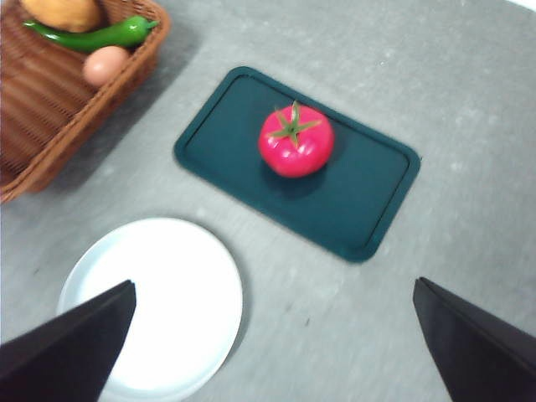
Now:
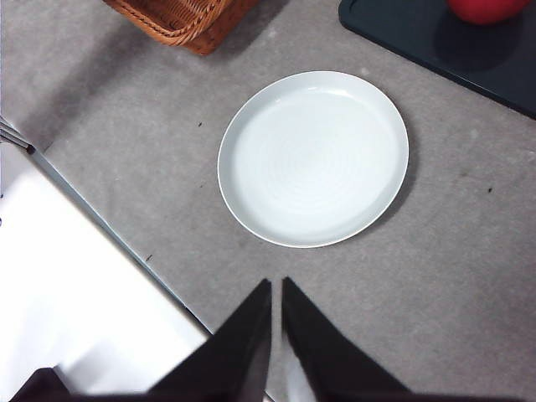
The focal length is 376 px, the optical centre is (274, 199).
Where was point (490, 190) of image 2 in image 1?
[308, 322]
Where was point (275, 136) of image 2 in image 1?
hidden
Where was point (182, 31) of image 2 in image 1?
[4, 189]
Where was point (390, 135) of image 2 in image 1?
[226, 278]
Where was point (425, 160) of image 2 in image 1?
[257, 298]
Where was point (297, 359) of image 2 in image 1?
on the gripper
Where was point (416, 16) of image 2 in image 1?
[241, 160]
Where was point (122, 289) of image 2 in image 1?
out of view
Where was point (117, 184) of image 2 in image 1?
out of view
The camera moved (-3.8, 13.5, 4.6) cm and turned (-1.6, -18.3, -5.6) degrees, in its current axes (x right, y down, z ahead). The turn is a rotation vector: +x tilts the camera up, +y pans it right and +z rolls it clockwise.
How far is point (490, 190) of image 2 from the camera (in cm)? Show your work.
Match in image 1: (308, 322)
Lens distortion: small
Without the rotation = (308, 322) rotated by (1.6, 18.3, 5.6) degrees = (423, 329)
Disparity in y = 329 - 190 = 139 px
Pixels from centre = 329 - 199 = 130 px
Depth = (focal length × move down - pixels from centre × move ahead) / disparity = (376 × 13.5 - 130 × 4.6) / 139 = (5076 - 598) / 139 = 4478 / 139 = 32.2 cm
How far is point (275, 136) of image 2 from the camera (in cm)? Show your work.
Match in image 1: hidden, so can't triangulate
Depth by eye ≈ 39.4 cm
